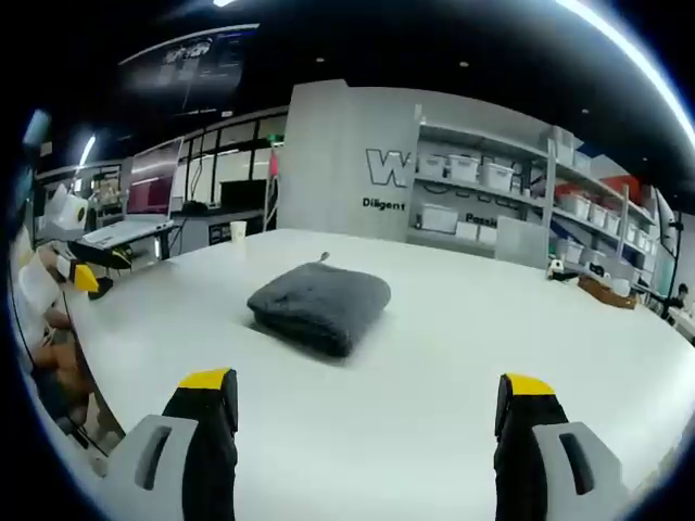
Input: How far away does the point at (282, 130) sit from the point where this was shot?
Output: 317.5 centimetres.
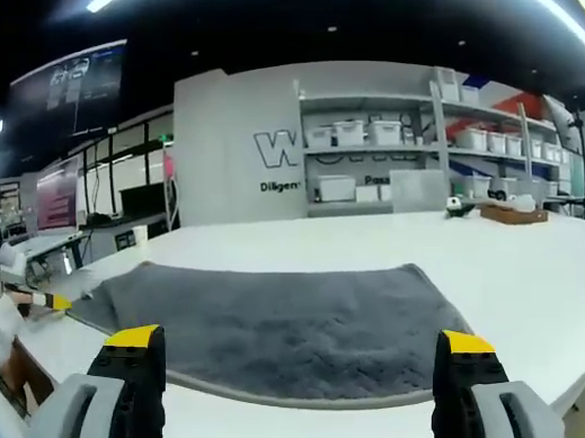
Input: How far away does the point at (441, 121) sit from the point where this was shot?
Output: 199.4 centimetres.
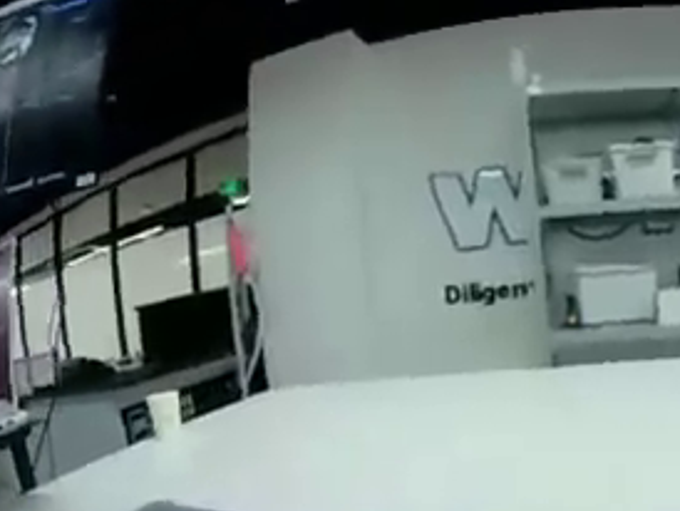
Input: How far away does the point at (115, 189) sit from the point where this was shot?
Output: 472.0 centimetres.
